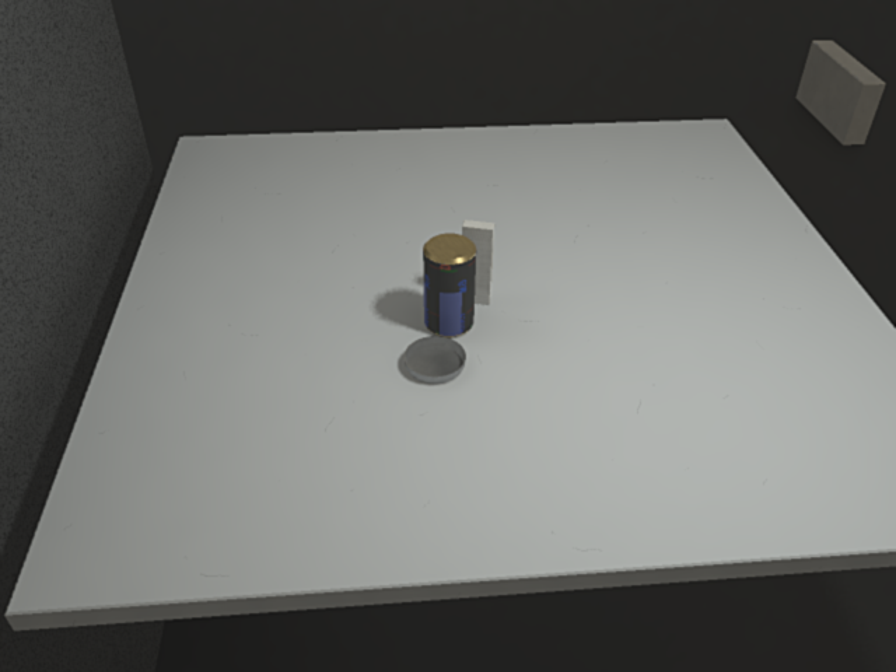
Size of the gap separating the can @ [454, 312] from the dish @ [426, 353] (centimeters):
1.4
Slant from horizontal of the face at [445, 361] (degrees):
0
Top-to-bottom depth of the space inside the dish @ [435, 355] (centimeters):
1.3
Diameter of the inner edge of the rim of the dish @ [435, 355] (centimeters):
7.4
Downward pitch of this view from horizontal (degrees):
40
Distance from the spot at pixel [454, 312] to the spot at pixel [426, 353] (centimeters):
6.2
